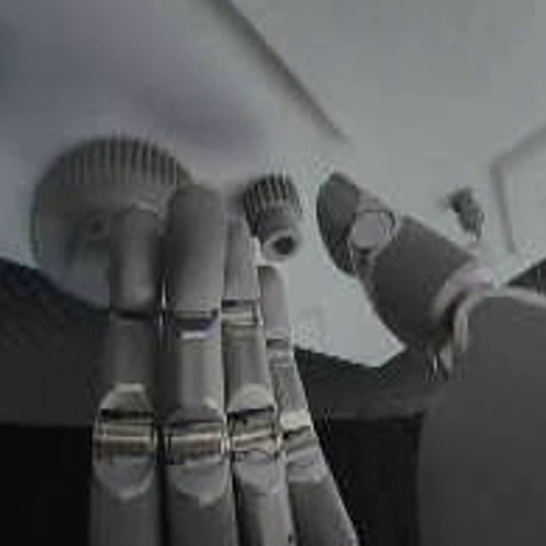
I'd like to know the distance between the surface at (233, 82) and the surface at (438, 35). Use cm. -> 6.6 cm.
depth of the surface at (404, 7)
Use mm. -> 101 mm.
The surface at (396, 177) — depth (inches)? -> 6.3 in.
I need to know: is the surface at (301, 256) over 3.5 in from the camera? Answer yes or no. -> Yes.
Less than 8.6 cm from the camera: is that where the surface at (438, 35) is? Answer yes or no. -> No.
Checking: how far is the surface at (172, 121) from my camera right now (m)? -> 0.117 m.
